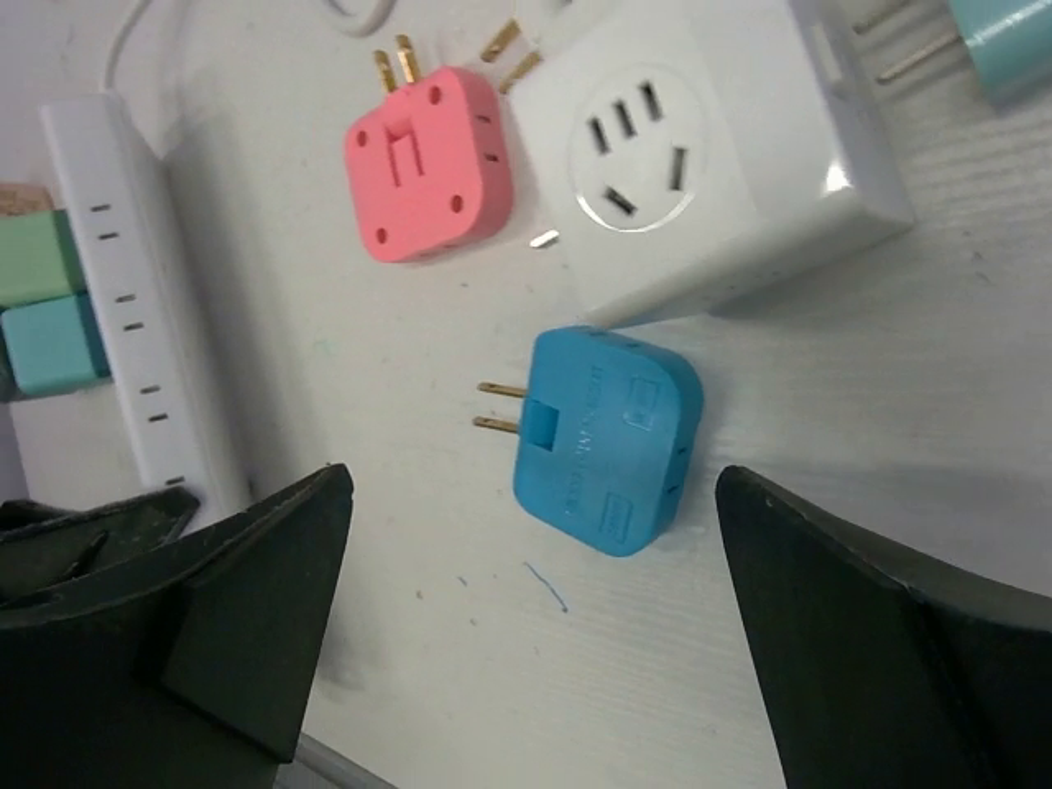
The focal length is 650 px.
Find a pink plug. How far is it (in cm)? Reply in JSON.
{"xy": [428, 166], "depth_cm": 21.7}
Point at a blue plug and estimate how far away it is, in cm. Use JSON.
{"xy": [605, 436], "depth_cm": 19.2}
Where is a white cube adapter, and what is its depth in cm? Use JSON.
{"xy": [707, 166], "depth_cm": 11.6}
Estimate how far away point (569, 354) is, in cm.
19.6
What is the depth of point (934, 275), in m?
0.148
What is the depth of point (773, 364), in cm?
17.5
